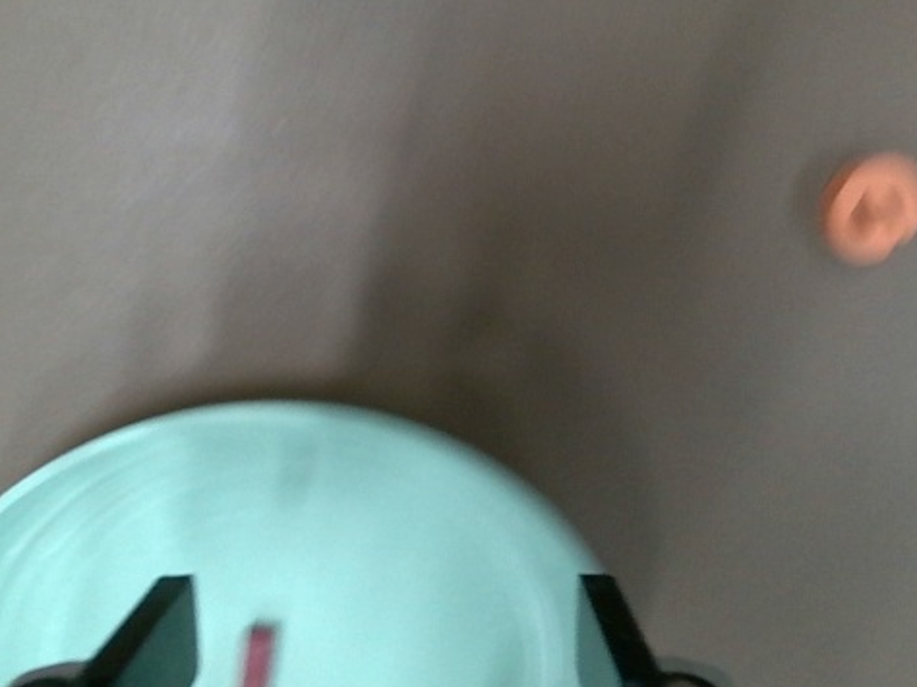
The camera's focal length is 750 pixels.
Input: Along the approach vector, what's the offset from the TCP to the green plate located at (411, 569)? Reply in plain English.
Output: The forward offset of the green plate located at (411, 569) from the gripper's fingertips along the gripper's pointing direction is 4.6 cm.
